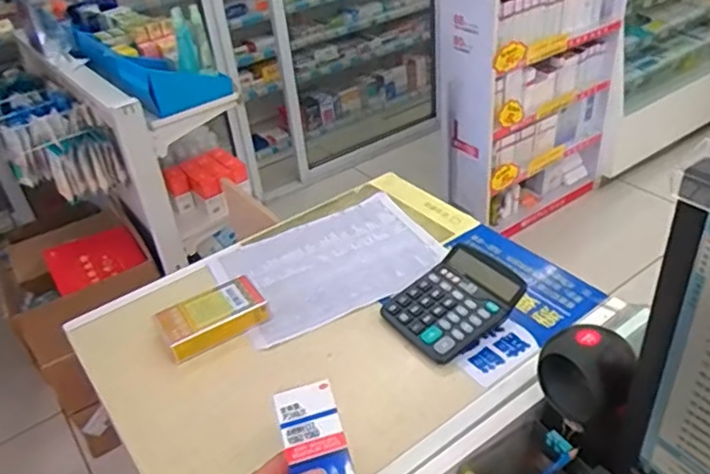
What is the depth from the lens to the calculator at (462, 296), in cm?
73.0
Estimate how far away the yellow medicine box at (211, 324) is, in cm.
74.2
